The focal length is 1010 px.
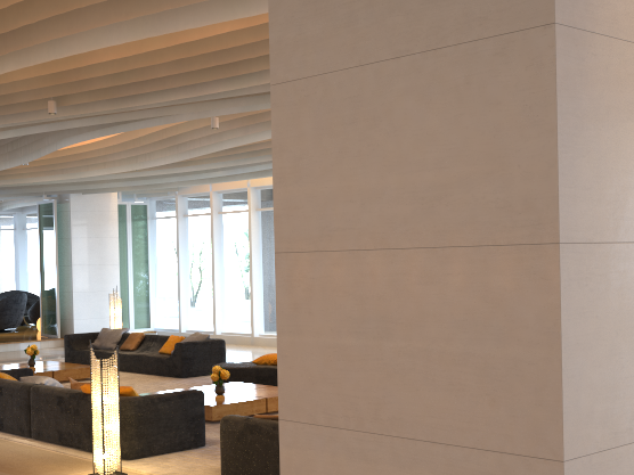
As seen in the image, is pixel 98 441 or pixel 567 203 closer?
pixel 567 203

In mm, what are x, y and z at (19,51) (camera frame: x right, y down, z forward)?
(-2467, -1540, 8500)

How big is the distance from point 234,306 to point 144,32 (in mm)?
15936

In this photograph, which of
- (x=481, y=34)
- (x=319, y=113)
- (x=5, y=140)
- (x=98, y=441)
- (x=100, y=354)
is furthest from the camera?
(x=100, y=354)

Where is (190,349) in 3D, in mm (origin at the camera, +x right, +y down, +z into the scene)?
(-2019, 1794, 16167)

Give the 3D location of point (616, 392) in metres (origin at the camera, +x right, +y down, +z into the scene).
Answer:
(0.91, 0.47, 3.06)

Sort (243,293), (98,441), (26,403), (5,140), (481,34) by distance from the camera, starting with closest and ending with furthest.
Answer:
1. (481,34)
2. (98,441)
3. (26,403)
4. (5,140)
5. (243,293)

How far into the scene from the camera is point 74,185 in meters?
21.8

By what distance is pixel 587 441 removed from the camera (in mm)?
2943

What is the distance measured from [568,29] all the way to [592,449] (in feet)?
4.04

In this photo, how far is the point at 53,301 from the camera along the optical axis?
23452mm

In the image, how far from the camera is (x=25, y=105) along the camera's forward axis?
11.4 m

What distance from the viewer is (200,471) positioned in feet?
29.0

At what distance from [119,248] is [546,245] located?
73.5 feet

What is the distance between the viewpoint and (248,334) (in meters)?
22.6

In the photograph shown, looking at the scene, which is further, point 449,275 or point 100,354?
point 100,354

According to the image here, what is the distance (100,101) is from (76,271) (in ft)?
42.5

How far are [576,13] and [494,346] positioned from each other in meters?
1.01

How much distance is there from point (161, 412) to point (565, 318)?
23.7 feet

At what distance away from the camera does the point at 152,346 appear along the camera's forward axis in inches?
700

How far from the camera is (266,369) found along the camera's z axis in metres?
14.5

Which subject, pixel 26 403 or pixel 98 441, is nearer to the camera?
pixel 98 441

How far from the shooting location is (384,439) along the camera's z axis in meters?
3.37
